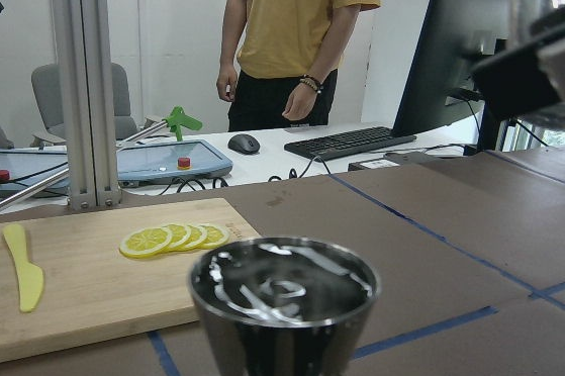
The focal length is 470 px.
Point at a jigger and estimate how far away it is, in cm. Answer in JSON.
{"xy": [283, 302], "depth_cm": 15.5}
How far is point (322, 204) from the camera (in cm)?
70.8
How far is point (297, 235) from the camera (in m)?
0.61
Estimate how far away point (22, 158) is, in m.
1.07
